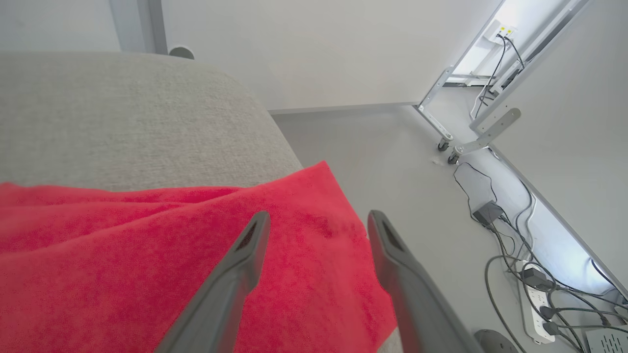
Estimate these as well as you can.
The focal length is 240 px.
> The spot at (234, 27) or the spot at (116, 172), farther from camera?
the spot at (234, 27)
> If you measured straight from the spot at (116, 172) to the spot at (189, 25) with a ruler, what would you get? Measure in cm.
about 34.0 cm
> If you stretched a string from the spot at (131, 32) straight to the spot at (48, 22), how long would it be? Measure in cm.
about 9.4 cm
